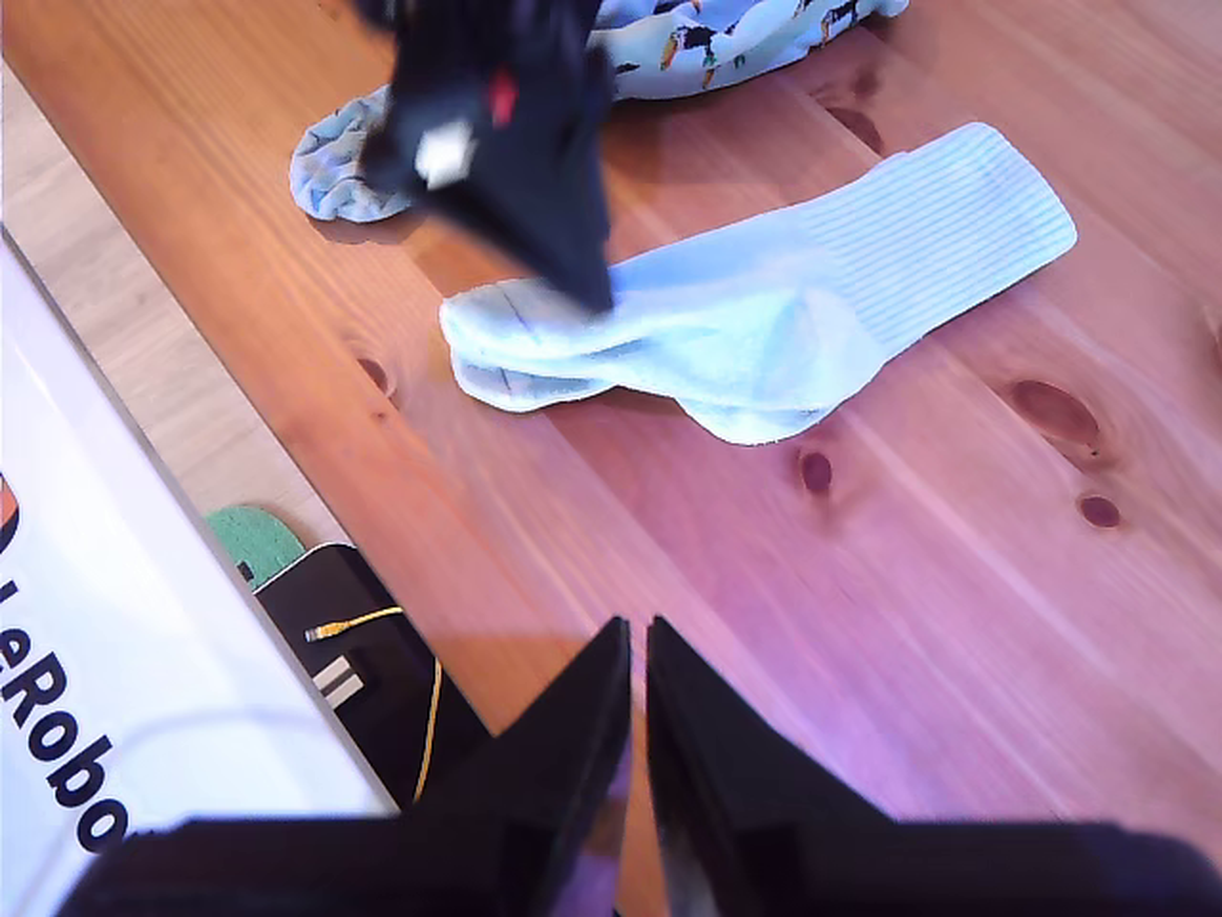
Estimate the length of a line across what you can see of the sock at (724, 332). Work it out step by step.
True size ~ 23.0 cm
Edges: (499, 408), (1067, 217)
Size in pixels = sqrt((1067 - 499)**2 + (408 - 217)**2) = 599 px
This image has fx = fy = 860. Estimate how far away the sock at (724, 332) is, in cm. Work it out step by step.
Distance from the camera = focal length * true size / size in pixels = 860 * 23.0 / 599 = 33.0 cm
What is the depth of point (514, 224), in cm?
22.9
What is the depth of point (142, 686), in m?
0.286
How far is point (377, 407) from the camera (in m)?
0.340
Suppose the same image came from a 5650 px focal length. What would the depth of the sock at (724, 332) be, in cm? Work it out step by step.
Distance from the camera = focal length * true size / size in pixels = 5650 * 23.0 / 599 = 216.9 cm
